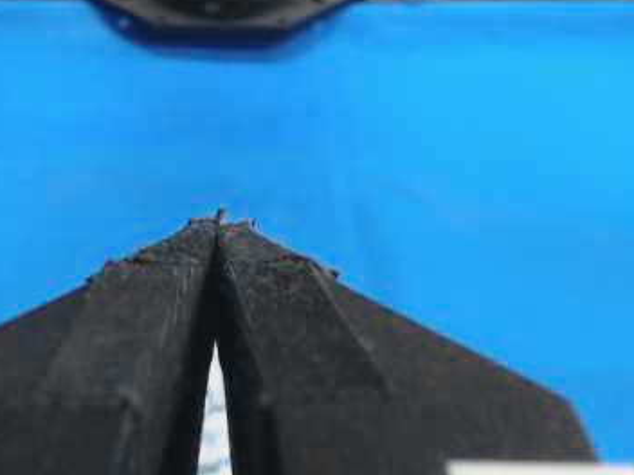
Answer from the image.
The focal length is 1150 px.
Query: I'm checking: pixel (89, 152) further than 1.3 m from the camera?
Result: no
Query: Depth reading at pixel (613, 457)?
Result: 0.092 m
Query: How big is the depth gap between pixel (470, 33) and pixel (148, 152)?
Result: 0.133 m
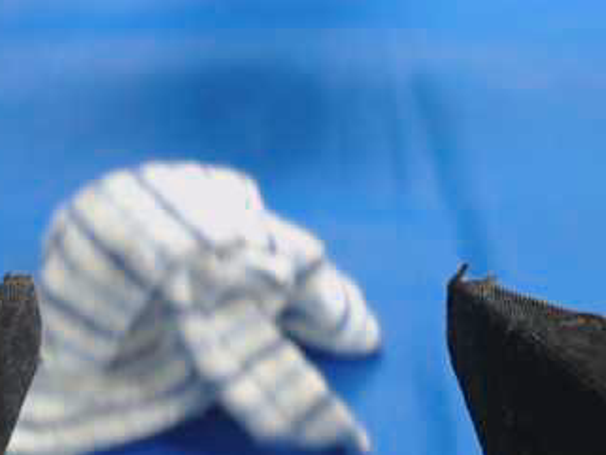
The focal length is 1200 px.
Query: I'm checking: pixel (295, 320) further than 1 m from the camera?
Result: no
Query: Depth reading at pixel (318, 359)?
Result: 0.471 m
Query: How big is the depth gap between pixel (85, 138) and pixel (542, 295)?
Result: 0.092 m
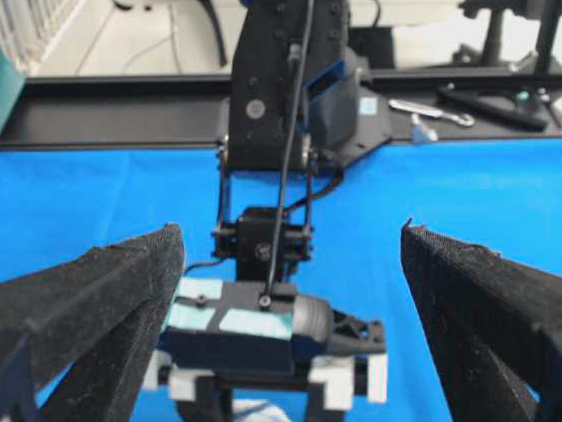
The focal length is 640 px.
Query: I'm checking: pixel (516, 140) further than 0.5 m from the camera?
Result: yes
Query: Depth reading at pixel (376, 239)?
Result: 0.612 m
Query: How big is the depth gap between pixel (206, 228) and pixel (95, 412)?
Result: 0.509 m
